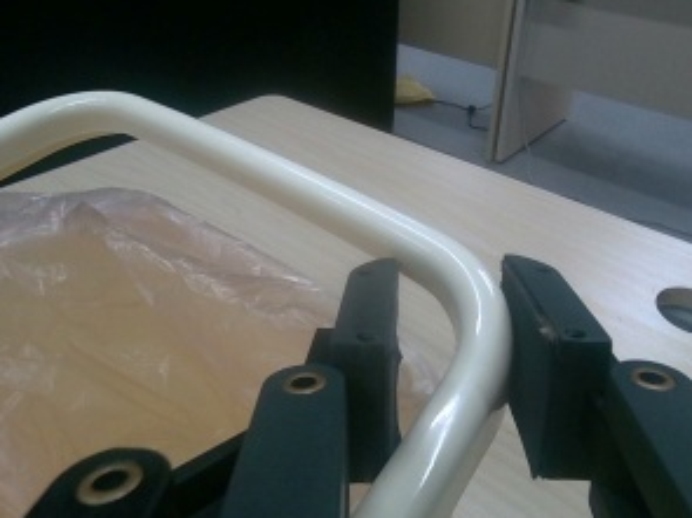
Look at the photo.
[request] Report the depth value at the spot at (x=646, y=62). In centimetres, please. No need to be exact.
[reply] 134 centimetres
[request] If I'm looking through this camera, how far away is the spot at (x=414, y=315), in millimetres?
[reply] 348 millimetres
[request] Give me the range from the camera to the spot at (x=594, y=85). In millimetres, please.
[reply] 1471 millimetres
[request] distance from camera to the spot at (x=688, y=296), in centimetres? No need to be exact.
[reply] 35 centimetres
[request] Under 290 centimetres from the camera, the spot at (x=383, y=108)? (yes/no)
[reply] yes
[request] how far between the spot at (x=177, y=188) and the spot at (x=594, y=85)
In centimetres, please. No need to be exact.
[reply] 141 centimetres
